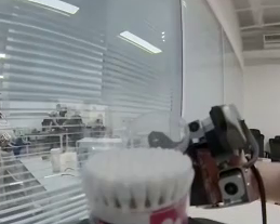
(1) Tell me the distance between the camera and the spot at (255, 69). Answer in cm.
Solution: 346 cm
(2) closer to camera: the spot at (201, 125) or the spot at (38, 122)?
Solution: the spot at (201, 125)
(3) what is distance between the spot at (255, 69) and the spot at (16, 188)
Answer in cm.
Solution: 454 cm
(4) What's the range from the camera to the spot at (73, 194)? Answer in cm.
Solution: 45 cm
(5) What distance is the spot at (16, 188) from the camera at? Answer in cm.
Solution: 32 cm
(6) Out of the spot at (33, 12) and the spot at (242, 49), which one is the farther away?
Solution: the spot at (242, 49)
